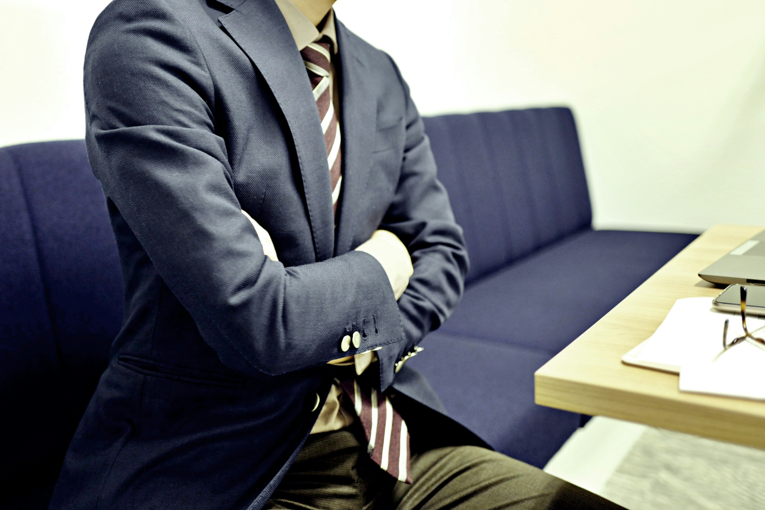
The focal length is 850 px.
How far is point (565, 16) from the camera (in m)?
2.340
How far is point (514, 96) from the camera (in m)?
2.399
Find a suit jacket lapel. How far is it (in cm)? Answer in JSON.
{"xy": [353, 136], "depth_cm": 98.6}
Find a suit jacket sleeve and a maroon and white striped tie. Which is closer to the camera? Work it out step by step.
Suit jacket sleeve: pixel (423, 244), depth ≈ 106.9 cm
Maroon and white striped tie: pixel (361, 394), depth ≈ 95.0 cm
Depths: 95.0 < 106.9
Closer to the camera: maroon and white striped tie
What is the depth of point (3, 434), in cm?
99.9
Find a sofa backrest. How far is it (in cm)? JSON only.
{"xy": [511, 181], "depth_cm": 197.1}
